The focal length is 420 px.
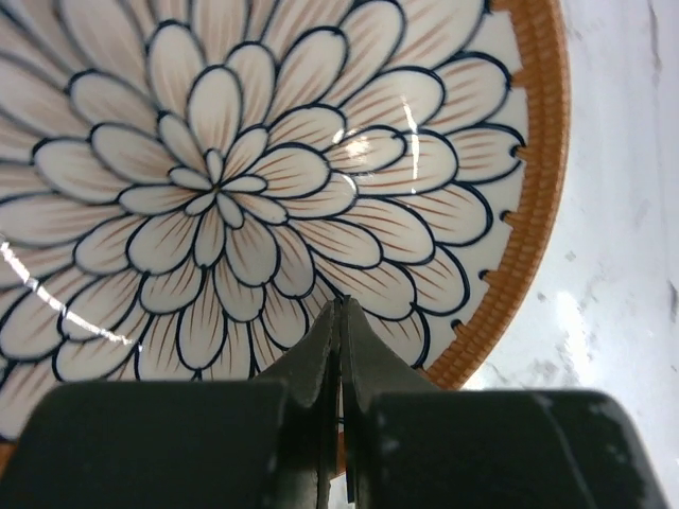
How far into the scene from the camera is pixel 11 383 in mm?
116

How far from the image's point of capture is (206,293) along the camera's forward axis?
0.138 meters

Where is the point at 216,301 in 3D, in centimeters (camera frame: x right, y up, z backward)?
(-4.3, -1.5, -14.0)

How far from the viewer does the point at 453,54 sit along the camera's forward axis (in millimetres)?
126

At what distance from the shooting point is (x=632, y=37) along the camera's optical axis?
0.156m

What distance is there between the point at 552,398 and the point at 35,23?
129 millimetres

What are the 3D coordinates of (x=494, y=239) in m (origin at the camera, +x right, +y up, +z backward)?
(0.051, 0.006, -0.142)

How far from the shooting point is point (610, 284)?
20.3 centimetres

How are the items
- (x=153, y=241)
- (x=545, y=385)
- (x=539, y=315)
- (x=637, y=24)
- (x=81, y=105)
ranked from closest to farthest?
(x=81, y=105) → (x=153, y=241) → (x=637, y=24) → (x=539, y=315) → (x=545, y=385)

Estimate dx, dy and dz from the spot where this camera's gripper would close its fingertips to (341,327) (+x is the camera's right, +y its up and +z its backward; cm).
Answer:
(0.0, -0.1, 3.6)

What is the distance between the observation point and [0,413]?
0.115 metres

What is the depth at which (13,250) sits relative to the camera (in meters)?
0.112

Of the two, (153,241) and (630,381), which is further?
(630,381)

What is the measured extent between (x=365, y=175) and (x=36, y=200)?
0.095 m

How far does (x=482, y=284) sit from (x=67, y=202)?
0.132 m

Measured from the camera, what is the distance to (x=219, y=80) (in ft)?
0.385

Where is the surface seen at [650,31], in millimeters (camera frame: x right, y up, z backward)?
(117, 86, -157)

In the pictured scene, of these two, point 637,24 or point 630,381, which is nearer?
point 637,24

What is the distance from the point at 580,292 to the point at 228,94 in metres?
0.179

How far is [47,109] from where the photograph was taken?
10.5 cm

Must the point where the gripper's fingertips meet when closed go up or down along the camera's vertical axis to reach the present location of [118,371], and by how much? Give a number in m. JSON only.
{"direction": "down", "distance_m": 0.018}

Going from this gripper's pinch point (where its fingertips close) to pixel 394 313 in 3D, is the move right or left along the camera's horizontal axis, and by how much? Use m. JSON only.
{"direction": "right", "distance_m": 0.019}

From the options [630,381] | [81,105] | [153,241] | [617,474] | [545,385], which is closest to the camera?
[617,474]

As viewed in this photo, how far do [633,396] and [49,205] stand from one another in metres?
0.301

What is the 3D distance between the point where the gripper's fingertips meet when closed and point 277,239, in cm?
3.4

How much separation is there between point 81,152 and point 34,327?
5.2 cm
